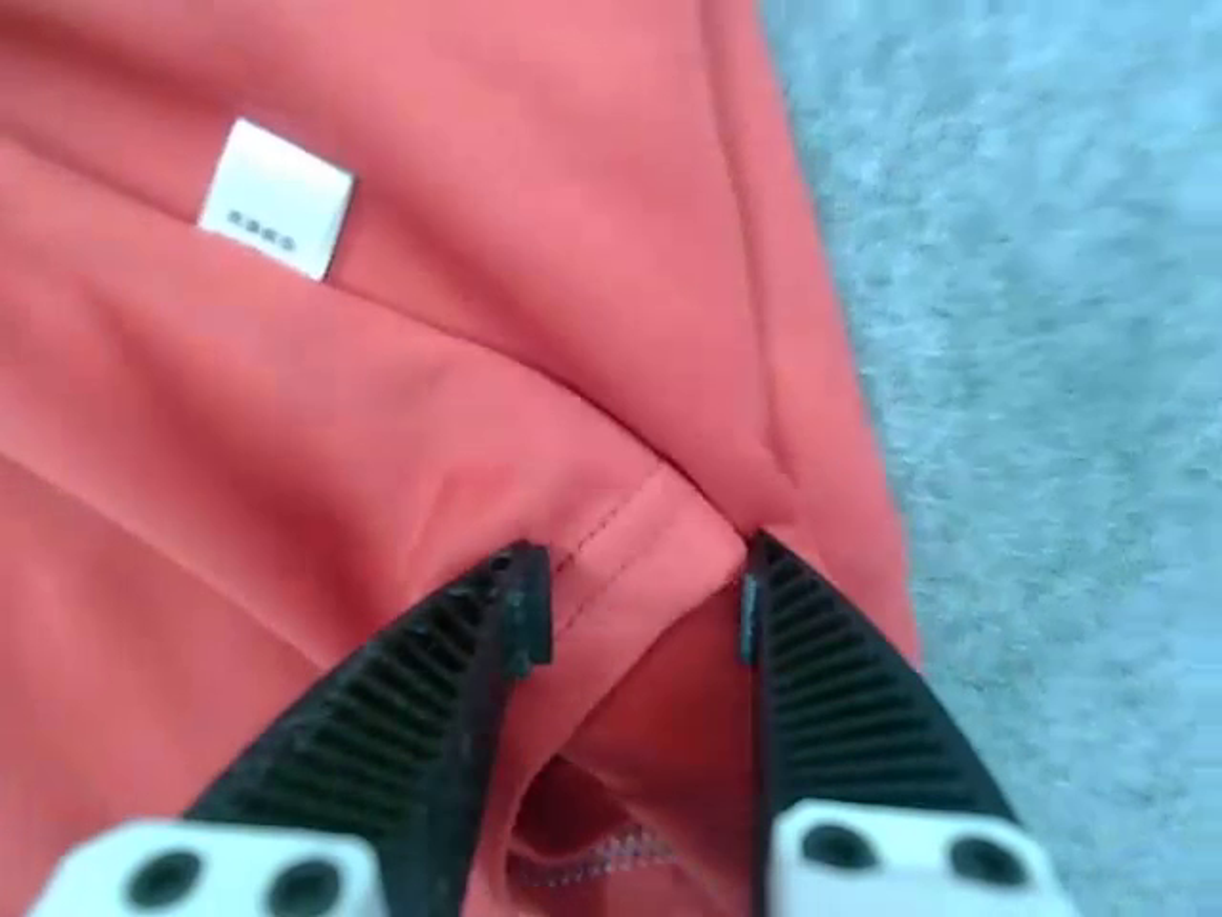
Tell me the width of the white tag @ (277, 197) in the real world. Give it in centimetres. Reply in plain English.
Answer: Just about 2 centimetres.
What's the as-the-crow-flies distance from the white tag @ (277, 197) to the red shirt @ (384, 423) in centimetres? Reply in plain English.
Answer: approx 4 centimetres
